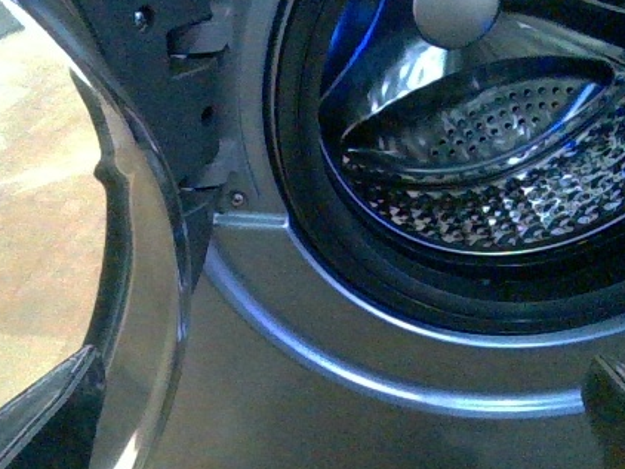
- true distance the porthole near (523, 89) to point (233, 373): 57.7 cm
- the porthole near (523, 89) camera depth: 82.8 cm
- range to point (222, 295): 45.1 cm
- point (190, 79) camera range: 32.0 cm
- point (439, 133) depth (from camera): 83.3 cm
- which nearer point (602, 404) vs point (233, 373): point (602, 404)
